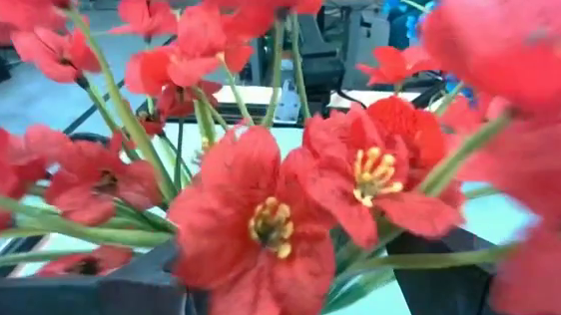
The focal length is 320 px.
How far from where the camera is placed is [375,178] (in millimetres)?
77

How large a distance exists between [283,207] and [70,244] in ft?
1.574

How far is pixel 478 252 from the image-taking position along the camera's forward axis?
0.215ft

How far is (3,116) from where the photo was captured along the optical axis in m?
2.400

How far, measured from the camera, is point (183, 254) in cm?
6.6

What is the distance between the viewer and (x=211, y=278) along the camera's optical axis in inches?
2.68

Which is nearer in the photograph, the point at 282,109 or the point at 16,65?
the point at 282,109

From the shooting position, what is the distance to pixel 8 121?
2.335 m

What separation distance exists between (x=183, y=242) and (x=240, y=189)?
16 mm

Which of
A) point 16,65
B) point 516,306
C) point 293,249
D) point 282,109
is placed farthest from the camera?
point 16,65

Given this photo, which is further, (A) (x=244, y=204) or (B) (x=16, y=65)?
(B) (x=16, y=65)

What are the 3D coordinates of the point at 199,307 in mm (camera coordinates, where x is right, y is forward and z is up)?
(-16, 65, -30)

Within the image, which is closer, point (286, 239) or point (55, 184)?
point (286, 239)

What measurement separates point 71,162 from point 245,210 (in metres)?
0.094

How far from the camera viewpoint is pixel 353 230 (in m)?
0.070

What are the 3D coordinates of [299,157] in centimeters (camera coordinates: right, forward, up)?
(0.5, 7.9, 0.0)

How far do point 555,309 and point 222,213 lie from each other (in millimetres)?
58

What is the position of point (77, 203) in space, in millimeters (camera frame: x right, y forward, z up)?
(-78, 125, -18)

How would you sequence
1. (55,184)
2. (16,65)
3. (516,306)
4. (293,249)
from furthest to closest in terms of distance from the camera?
(16,65), (55,184), (293,249), (516,306)

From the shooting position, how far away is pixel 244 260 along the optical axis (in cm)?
7.2

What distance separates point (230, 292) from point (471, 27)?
7.2 cm

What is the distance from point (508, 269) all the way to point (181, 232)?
2.47 inches

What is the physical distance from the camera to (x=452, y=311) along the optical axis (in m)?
0.068
